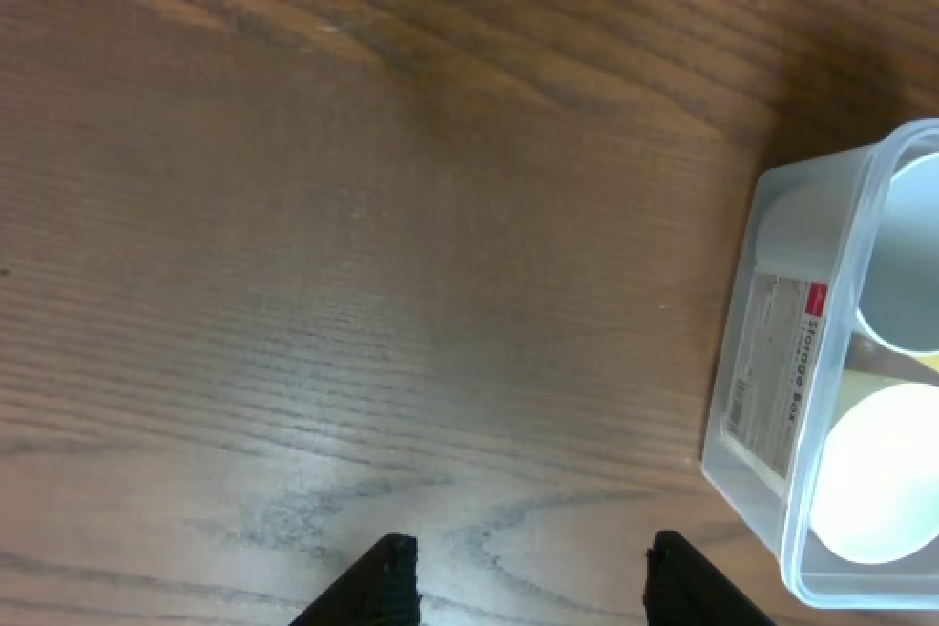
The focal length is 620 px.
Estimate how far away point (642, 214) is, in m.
0.295
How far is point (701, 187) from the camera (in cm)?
29.8
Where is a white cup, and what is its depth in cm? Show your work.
Location: (897, 468)
Endpoints: (878, 563), (912, 385)
Size in the image = √((912 - 878)² + (563 - 385)²) = 181 px
True size ≈ 7.4 cm
Distance from the camera = focal length × true size / size in the image = 620 × 7.4 / 181 = 25.3 cm
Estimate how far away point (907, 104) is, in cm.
30.9
